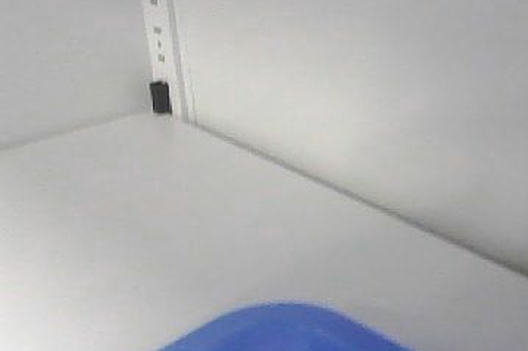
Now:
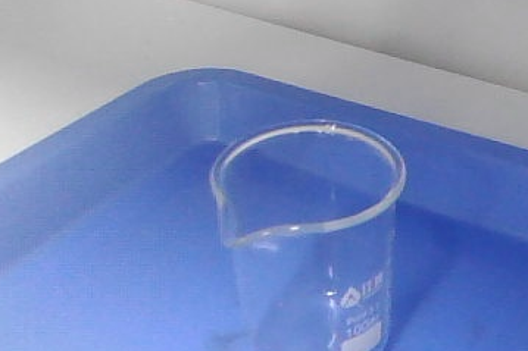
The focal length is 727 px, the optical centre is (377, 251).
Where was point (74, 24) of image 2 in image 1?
[177, 195]
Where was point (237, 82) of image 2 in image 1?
[330, 329]
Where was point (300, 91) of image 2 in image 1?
[409, 350]
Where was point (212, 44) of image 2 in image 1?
[320, 237]
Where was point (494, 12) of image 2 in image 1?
out of view
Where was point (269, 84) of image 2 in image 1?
[371, 335]
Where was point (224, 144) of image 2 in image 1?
out of view
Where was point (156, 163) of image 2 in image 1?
out of view
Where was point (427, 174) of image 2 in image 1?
out of view
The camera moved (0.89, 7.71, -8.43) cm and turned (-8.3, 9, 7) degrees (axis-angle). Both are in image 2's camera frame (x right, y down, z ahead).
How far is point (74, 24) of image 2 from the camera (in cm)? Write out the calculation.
Same point in image 1: (177, 195)
Lens distortion: small
Corrected for the turn = (177, 195) rotated by (8.3, -9, -7) degrees = (29, 115)
Disparity in y = 115 − 24 = 91 px
Pixels from centre = 115 − 251 = -136 px
Depth = (focal length × move down − pixels from centre × move ahead) / disparity = (727 × 7.71 − (-136) × (-8.43)) / 91 = (5605.17 − 1146.48) / 91 = 4458.69 / 91 = 49.0 cm
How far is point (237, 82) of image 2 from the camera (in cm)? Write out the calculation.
Same point in image 1: (330, 329)
Lens distortion: small
Corrected for the turn = (330, 329) rotated by (8.3, -9, -7) degrees = (218, 236)
Disparity in y = 236 − 82 = 154 px
Pixels from centre = 236 − 251 = -15 px
Depth = (focal length × move down − pixels from centre × move ahead) / disparity = (727 × 7.71 − (-15) × (-8.43)) / 154 = (5605.17 − 126.45) / 154 = 5478.72 / 154 = 35.6 cm
